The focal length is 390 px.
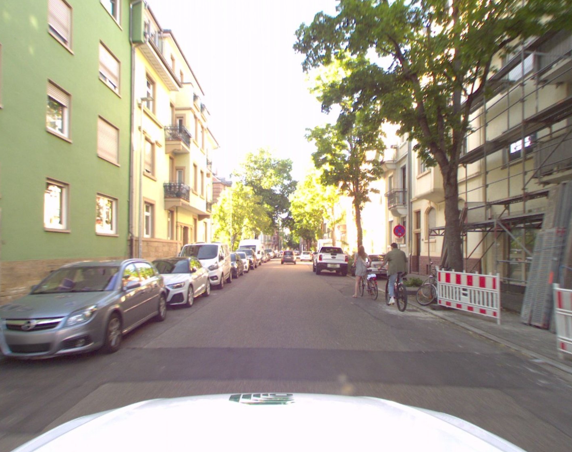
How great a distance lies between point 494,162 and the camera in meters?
15.4

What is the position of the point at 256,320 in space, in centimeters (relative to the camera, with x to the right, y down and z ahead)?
(-68, 207, 847)

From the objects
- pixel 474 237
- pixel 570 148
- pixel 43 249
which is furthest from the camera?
pixel 474 237

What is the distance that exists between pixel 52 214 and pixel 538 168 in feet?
46.9

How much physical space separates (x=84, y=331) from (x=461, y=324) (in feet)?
24.8

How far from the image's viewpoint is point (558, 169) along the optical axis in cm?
1069

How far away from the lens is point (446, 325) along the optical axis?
8557 millimetres

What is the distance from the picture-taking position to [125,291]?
21.4 feet

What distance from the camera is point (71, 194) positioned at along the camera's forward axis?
500 inches

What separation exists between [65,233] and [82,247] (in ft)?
3.70

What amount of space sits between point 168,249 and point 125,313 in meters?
17.5

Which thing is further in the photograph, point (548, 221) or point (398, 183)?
point (398, 183)

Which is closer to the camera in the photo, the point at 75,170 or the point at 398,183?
the point at 75,170

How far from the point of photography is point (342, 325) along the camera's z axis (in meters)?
8.01

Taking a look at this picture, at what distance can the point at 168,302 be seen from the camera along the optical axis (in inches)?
366

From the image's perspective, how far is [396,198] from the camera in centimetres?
2856

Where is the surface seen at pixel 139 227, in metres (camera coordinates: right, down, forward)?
(-7.21, 0.10, 18.53)

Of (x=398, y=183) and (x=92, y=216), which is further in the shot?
(x=398, y=183)

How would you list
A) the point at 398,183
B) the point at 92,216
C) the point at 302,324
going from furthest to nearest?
the point at 398,183
the point at 92,216
the point at 302,324

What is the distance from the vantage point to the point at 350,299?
12507 millimetres

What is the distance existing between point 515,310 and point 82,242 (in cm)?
1346

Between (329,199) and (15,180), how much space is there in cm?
3297

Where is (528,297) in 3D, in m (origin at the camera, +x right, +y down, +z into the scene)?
(5.22, 1.56, 8.90)
